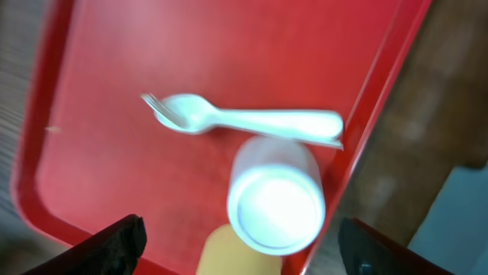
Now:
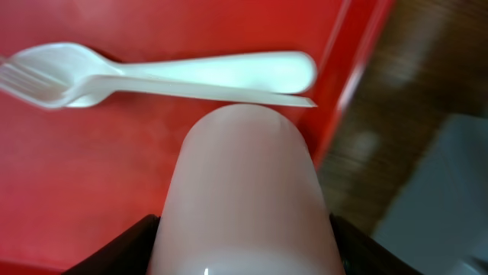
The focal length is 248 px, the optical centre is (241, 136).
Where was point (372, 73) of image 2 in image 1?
[388, 132]
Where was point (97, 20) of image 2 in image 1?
[211, 82]
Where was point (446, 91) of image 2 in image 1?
[448, 151]
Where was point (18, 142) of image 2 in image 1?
[141, 151]
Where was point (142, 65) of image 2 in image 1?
[231, 110]
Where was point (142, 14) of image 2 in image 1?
[238, 81]
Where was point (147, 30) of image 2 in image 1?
[239, 91]
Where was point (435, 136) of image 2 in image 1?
[444, 186]
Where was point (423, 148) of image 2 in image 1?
[434, 196]
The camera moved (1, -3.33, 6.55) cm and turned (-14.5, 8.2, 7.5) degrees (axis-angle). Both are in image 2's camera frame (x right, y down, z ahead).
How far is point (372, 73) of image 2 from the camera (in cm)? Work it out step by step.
Match in image 1: (388, 132)
Lens distortion: small
Without the rotation = (388, 132) rotated by (14.5, -8.2, -7.5) degrees = (343, 53)
Parallax in x = 343 - 372 = -29 px
Pixels from centre = 343 - 241 = 102 px
Depth = (focal length * move right - pixels from centre * move ahead) / parallax = (248 * 1 - 102 * 6.55) / (-29) = (248 - 668.1) / (-29) = -420.1 / (-29) = 14.5 cm
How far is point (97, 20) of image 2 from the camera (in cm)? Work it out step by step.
Match in image 1: (211, 82)
Lens distortion: small
Without the rotation = (211, 82) rotated by (14.5, -8.2, -7.5) degrees = (157, 16)
Parallax in x = 157 - 97 = 60 px
Pixels from centre = 157 - 241 = -84 px
Depth = (focal length * move right - pixels from centre * move ahead) / parallax = (248 * 1 - (-84) * 6.55) / 60 = (248 - (-550.2)) / 60 = 798.2 / 60 = 13.3 cm
